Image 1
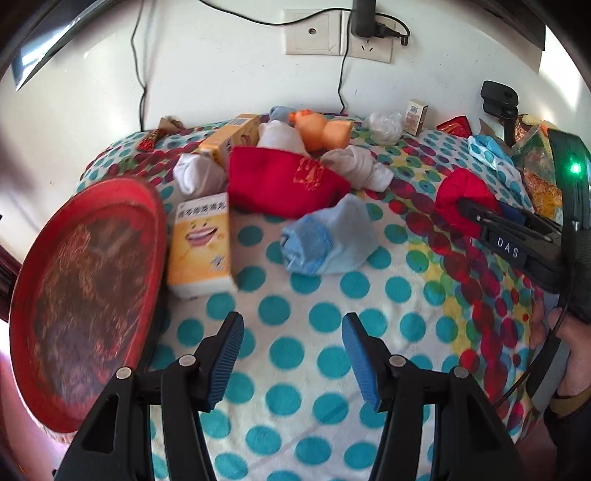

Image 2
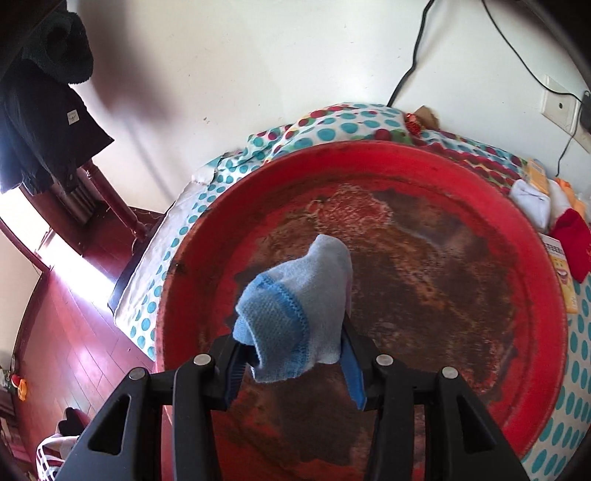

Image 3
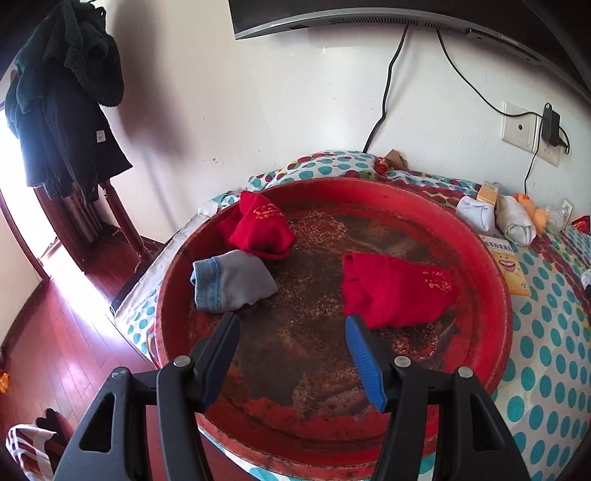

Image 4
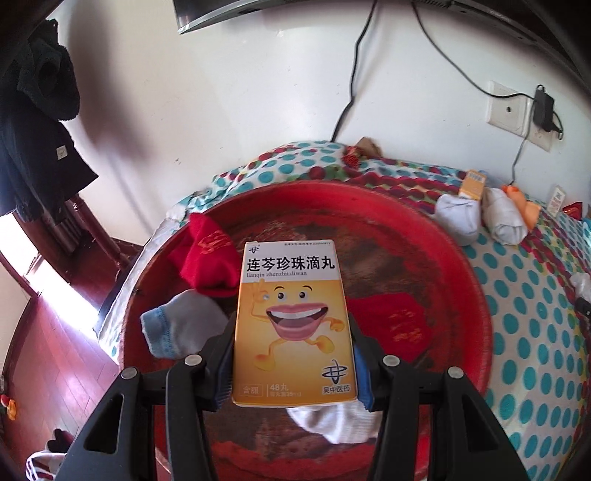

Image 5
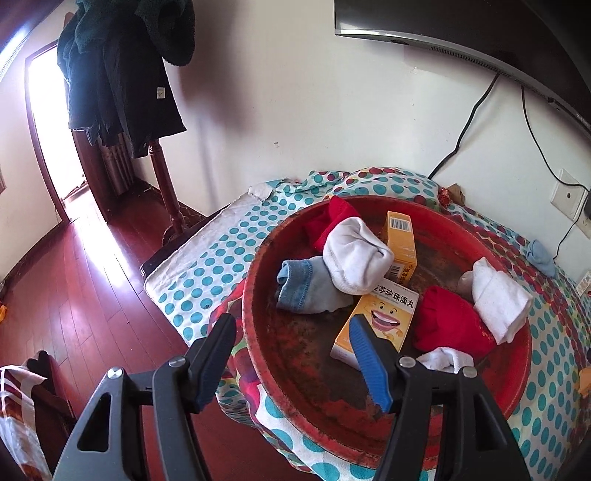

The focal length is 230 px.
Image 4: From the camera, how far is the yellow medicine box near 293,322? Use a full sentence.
The yellow medicine box near 293,322 sits 9.7 centimeters from the camera.

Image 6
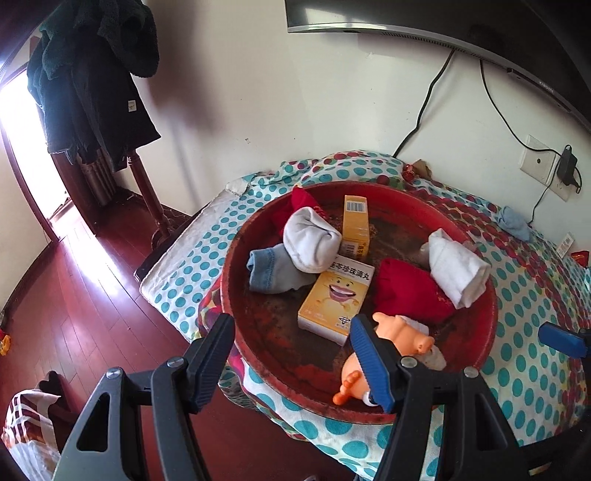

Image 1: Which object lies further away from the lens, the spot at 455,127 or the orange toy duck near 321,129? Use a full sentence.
Given the spot at 455,127 and the orange toy duck near 321,129, the farther one from the lens is the spot at 455,127.

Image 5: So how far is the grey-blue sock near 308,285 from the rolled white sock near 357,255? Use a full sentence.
The real-world distance between the grey-blue sock near 308,285 and the rolled white sock near 357,255 is approximately 4.9 centimeters.

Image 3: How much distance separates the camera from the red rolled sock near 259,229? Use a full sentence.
The distance between the lens and the red rolled sock near 259,229 is 21.5 centimeters.

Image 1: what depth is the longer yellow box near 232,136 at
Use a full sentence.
The camera sees the longer yellow box near 232,136 at a depth of 23.0 centimeters.

